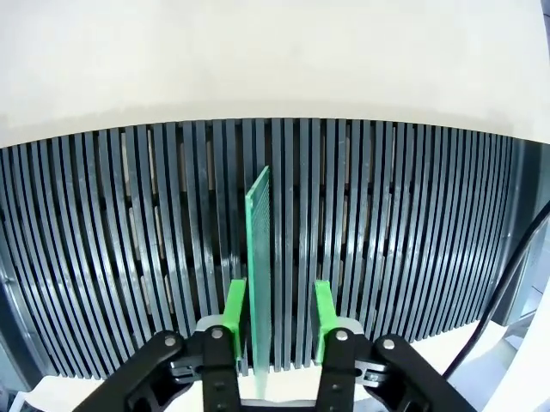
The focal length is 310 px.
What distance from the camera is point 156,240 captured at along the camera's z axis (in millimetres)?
168

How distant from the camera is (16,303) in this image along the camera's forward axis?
0.512 ft

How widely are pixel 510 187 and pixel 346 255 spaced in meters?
0.167

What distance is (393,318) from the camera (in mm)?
221

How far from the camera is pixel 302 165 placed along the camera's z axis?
173 millimetres

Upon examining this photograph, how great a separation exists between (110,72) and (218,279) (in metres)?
0.146

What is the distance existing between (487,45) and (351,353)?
0.272 metres

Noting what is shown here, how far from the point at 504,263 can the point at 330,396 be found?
0.820ft

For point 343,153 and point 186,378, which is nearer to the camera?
point 186,378

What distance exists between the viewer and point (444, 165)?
0.190 metres

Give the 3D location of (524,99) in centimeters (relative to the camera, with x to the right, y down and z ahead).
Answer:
(24.9, -11.5, 21.5)

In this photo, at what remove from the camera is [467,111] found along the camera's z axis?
8.11 inches

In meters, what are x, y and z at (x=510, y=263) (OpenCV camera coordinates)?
(0.214, 0.043, 0.218)

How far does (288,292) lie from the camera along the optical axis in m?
0.195

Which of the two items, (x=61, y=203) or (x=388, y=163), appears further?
(x=388, y=163)

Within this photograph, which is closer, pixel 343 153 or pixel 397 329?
pixel 343 153

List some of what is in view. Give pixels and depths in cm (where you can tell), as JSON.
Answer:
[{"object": "long black rack", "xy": [130, 232], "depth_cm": 16.7}, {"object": "thin green BCB", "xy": [259, 250]}]

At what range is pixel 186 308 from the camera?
0.605 feet
